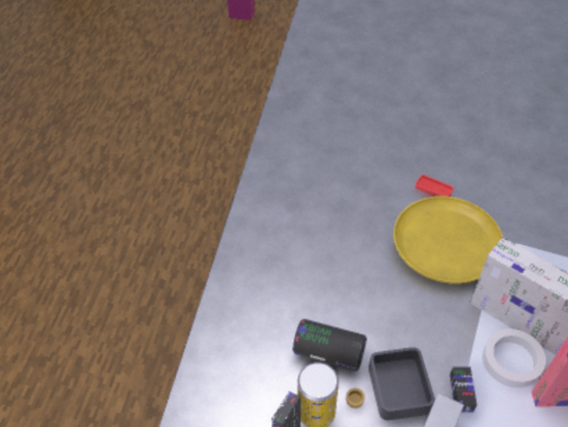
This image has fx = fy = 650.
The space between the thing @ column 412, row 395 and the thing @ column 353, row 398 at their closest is 1.9 cm.
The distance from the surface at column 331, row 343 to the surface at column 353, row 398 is 10.4 cm.
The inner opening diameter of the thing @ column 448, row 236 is 21.5 cm.
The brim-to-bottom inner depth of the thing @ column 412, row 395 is 3.4 cm.
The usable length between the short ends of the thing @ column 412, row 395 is 10.0 cm.
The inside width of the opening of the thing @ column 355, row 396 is 2.4 cm.
